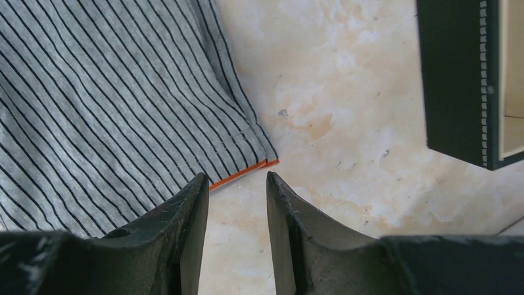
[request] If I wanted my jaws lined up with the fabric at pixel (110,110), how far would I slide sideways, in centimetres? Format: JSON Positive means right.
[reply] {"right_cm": -7.4}
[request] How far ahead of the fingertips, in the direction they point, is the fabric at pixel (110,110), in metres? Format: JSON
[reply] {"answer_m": 0.038}
